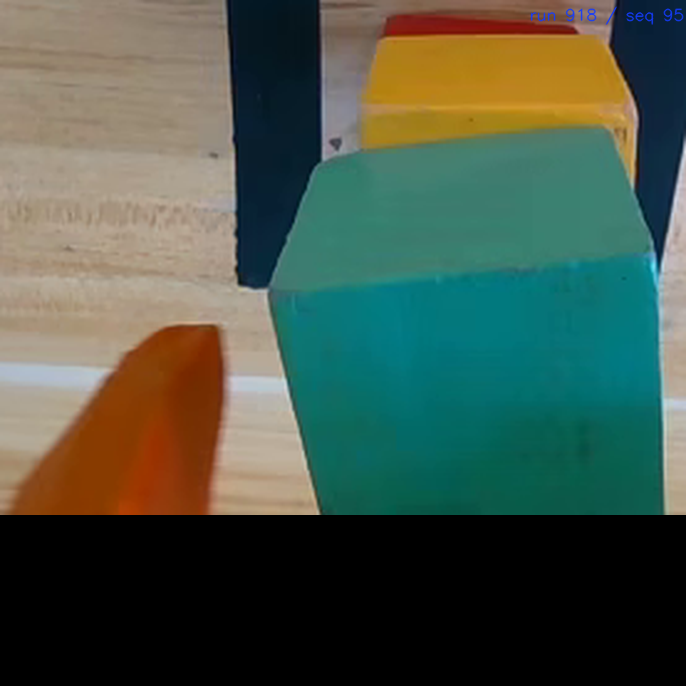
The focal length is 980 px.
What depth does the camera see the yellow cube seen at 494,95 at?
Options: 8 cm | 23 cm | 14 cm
14 cm
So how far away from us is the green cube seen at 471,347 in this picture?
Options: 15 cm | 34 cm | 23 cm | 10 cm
10 cm
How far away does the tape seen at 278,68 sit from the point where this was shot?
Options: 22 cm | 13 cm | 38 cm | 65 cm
22 cm
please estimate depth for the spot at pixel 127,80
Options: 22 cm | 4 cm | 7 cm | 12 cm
22 cm
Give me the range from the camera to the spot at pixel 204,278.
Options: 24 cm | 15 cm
24 cm
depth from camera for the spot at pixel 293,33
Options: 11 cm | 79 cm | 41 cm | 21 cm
21 cm
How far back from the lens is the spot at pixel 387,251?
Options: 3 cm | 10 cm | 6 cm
10 cm
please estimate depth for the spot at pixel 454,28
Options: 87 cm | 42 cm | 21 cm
21 cm
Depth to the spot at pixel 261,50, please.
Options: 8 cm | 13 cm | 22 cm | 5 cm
22 cm
